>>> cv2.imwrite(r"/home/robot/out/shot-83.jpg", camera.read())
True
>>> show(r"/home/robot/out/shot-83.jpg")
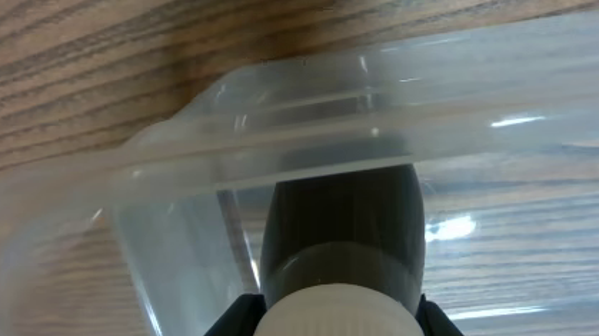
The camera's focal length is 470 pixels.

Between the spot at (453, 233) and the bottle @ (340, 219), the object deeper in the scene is the spot at (453, 233).
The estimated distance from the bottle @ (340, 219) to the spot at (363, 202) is 0.008 meters.
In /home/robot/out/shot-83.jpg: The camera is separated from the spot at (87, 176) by 0.172 meters.
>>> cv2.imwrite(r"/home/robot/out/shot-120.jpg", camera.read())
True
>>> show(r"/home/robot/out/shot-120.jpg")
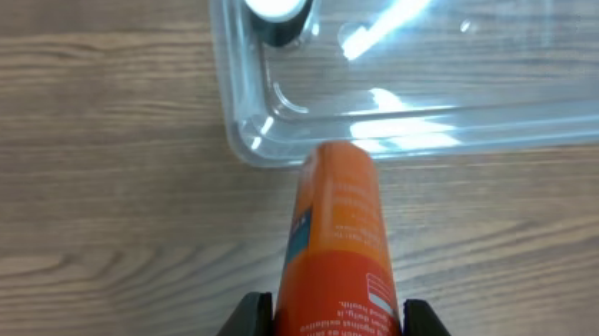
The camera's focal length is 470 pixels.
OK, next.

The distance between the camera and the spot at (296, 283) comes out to 0.095 meters.
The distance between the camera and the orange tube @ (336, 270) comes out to 0.094 meters.
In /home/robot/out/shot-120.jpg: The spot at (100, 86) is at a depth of 0.338 meters.
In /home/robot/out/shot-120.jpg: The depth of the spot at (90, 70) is 0.335 meters.
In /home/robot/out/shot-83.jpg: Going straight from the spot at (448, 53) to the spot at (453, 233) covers 0.069 meters.
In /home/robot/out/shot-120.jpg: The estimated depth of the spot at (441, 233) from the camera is 0.358 meters.
